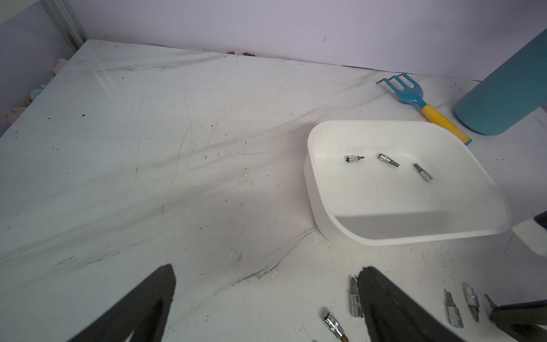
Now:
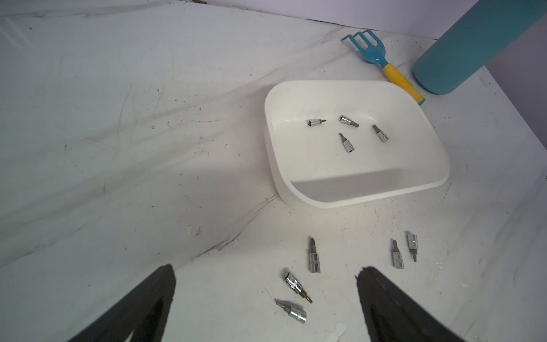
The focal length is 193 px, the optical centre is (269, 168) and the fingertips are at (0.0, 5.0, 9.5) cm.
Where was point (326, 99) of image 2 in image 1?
[365, 137]
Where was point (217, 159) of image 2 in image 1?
[259, 188]
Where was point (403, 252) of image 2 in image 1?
[461, 308]
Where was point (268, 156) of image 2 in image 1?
[308, 188]
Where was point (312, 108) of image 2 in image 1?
[350, 145]
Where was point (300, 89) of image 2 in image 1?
[340, 128]
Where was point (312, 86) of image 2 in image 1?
[351, 125]
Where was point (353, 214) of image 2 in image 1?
[397, 257]
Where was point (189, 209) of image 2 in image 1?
[232, 233]
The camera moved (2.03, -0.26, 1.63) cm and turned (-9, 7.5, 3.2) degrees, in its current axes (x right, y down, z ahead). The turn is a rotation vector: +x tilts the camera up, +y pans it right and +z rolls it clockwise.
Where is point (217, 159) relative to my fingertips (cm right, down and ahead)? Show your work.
Same point in image 1: (259, 188)
Lens distortion: small
Corrected for the turn = (259, 188) rotated by (9, -7.5, -3.2) degrees = (234, 159)
Disparity in x = 234 − 217 = 17 px
Pixels from centre = 234 − 269 = -35 px
Depth = (focal length × move right − pixels from centre × move ahead) ÷ disparity = (193 × 2.03 − (-35) × 1.63) ÷ 17 = (391.79 − (-57.05)) ÷ 17 = 448.84 ÷ 17 = 26.4 cm
Right of the camera ≈ -7.0 cm
Down from the camera ≈ -1.1 cm
Offset = (right, down, depth) − fingertips = (-7.0, -1.1, 26.4) − (0.0, 5.0, 9.5) = (-7.0, -6.1, 16.9) cm
Between the fingers? no
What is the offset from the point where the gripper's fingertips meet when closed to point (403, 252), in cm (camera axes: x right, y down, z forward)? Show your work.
Same point in image 1: (461, 308)
Lens distortion: small
Corrected for the turn = (461, 308) rotated by (9, -7.5, -3.2) degrees = (409, 247)
Disparity in x = 409 − 403 = 6 px, too small to triangulate
Estimated depth ≈ 26.6 cm
Right of the camera ≈ 18.7 cm
Down from the camera ≈ 11.0 cm
Offset = (right, down, depth) − fingertips = (18.7, 11.0, 26.6) − (0.0, 5.0, 9.5) = (18.7, 6.0, 17.1) cm
Between the fingers? no
